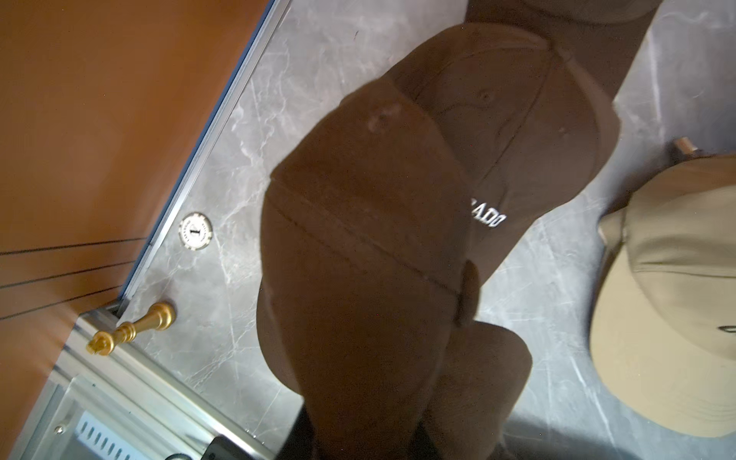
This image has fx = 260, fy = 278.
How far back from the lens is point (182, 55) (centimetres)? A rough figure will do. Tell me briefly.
Measured from the camera, point (182, 55) is 24 cm away.
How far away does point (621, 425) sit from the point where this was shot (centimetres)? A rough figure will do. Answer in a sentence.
From where the picture was taken, point (621, 425) is about 27 cm away.
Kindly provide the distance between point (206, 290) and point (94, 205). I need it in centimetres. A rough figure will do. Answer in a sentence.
The actual distance between point (206, 290) and point (94, 205) is close to 13 cm.
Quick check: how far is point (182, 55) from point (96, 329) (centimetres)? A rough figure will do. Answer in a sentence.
Measured in 3D, the distance from point (182, 55) to point (96, 329) is 32 cm.
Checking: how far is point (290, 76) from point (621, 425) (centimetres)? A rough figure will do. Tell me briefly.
Point (290, 76) and point (621, 425) are 49 cm apart.
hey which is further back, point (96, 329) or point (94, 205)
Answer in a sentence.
Between point (94, 205) and point (96, 329), the one that lies farther from the camera is point (96, 329).
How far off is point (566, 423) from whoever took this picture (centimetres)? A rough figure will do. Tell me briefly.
In camera coordinates, point (566, 423) has a depth of 27 cm.
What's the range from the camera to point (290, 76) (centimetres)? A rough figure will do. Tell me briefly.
The z-distance from the camera to point (290, 76) is 28 cm.
